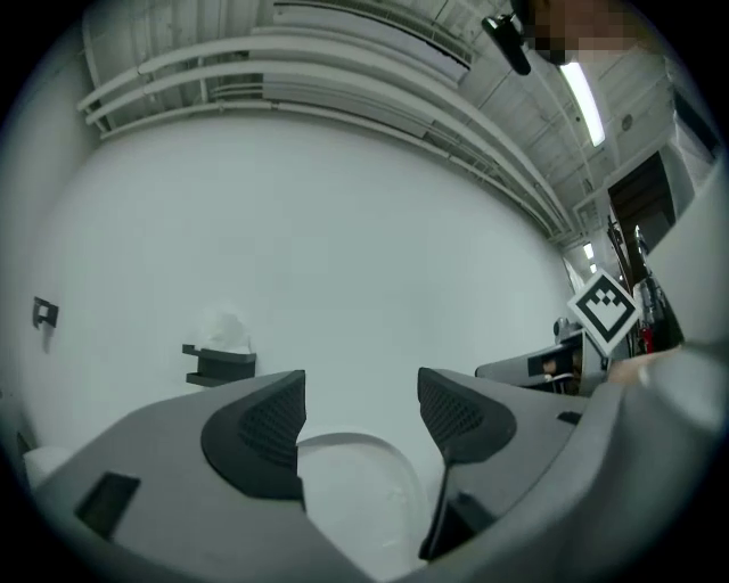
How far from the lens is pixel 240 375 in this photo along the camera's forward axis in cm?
36.9

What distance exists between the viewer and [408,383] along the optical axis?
20.08 inches

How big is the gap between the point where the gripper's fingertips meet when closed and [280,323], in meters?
0.43

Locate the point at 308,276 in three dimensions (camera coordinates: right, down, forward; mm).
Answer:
(-177, -40, 527)

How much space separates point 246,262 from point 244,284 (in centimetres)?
7.2

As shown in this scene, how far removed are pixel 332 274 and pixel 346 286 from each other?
0.06m

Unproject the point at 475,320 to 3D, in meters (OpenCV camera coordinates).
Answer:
(0.508, 0.145, 0.700)

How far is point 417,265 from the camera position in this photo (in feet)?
2.26

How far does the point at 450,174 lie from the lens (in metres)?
1.19

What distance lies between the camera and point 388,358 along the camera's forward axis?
0.52 m

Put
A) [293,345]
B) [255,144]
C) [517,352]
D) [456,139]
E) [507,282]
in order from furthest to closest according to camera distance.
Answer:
[456,139] → [507,282] → [517,352] → [255,144] → [293,345]

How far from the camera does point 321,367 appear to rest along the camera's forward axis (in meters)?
0.45

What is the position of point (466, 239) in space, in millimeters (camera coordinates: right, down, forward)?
(590, -284, 890)

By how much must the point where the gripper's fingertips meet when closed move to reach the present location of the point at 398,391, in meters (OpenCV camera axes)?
(0.099, 0.271, 0.382)

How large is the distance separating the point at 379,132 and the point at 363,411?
1712mm

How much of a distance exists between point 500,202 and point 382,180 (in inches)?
61.85

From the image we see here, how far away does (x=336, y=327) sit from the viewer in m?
0.50

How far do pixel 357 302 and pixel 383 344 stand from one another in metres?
0.16

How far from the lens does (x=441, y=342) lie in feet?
1.97

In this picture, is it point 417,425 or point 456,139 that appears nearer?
point 417,425

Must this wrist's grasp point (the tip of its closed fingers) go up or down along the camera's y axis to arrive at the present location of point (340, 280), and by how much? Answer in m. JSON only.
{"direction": "up", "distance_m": 0.080}

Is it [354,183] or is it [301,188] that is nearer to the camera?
[301,188]

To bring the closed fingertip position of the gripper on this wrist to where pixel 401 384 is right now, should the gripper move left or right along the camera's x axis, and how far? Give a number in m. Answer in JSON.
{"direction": "right", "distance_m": 0.111}

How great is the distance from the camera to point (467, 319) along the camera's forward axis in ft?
2.24

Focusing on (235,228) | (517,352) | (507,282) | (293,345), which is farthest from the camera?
(507,282)

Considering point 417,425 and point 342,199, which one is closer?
point 417,425

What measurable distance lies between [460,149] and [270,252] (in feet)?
6.03
